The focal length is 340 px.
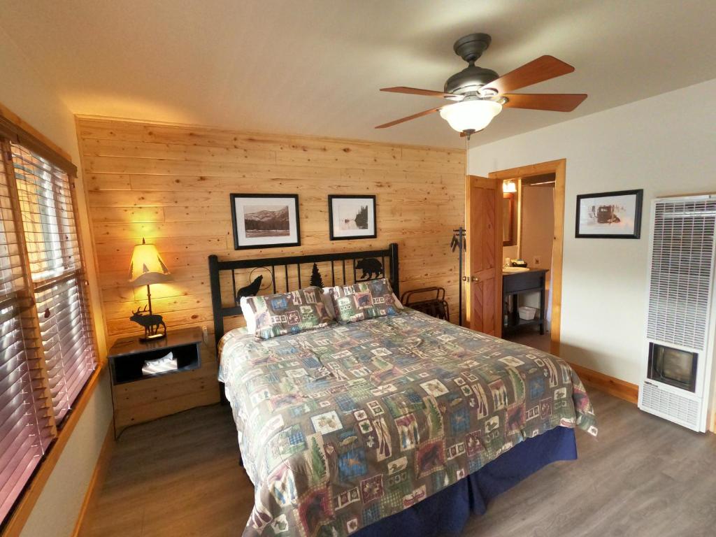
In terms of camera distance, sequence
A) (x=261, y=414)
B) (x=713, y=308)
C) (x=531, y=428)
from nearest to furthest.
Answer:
1. (x=261, y=414)
2. (x=531, y=428)
3. (x=713, y=308)

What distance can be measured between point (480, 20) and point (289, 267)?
2.44 m

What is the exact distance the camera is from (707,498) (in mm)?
1863

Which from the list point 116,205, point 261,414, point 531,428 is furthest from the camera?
point 116,205

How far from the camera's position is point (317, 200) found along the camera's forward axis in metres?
3.44

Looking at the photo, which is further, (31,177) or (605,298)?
(605,298)

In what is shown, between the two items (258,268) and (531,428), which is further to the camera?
(258,268)

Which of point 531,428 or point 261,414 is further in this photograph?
point 531,428

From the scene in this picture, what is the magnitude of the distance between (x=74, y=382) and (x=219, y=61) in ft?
6.53

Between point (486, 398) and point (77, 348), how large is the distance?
7.88ft

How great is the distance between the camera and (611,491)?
1928 mm

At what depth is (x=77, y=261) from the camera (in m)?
2.26

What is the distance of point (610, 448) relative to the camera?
7.48 ft

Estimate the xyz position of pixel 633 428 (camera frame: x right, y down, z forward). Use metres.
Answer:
(2.01, 1.17, 2.49)

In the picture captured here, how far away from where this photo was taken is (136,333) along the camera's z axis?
285 centimetres

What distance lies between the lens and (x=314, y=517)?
1306 mm

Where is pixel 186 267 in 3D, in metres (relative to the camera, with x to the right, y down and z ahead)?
(-1.49, -0.01, 2.96)

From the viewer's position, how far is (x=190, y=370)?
9.12 ft

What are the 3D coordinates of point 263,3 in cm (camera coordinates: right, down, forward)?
(-38, -107, 138)

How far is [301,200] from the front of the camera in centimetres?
336

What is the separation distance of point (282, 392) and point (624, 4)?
235 cm

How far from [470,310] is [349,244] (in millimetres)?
1403

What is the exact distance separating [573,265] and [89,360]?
4.02 m
